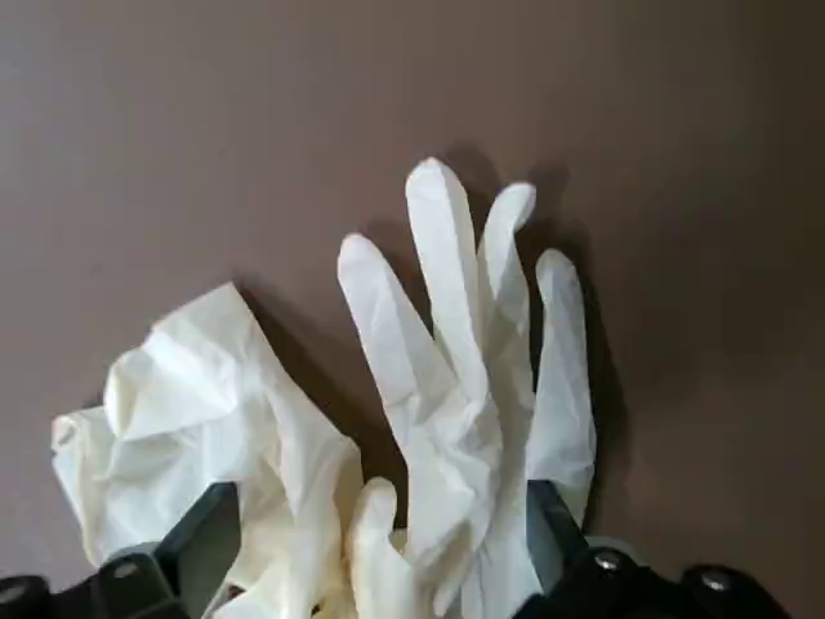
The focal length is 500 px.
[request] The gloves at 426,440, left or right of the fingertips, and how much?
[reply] 1.2 cm to the right.
